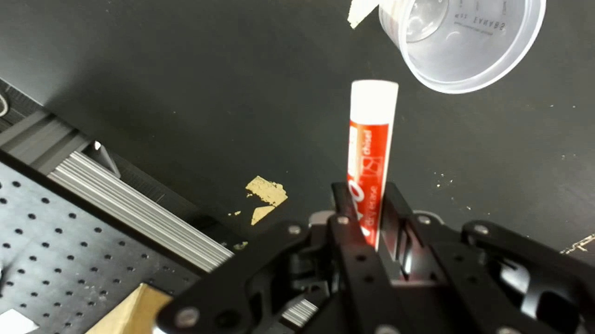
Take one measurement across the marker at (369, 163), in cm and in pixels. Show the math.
Physical span ≈ 1.7 cm
Opposite edges: (347, 161), (387, 166)
Span in pixels = √((387 - 347)² + (166 - 161)²) = 40 px
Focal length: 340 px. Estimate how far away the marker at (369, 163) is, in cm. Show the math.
Distance = focal length · physical span / span in pixels = 340 · 1.7 / 40 = 14.4 cm
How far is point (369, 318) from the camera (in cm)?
7.3
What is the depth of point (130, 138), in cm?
36.9
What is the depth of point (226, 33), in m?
0.323
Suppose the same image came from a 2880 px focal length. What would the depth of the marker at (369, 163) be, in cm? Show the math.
Distance = focal length · physical span / span in pixels = 2880 · 1.7 / 40 = 122.4 cm
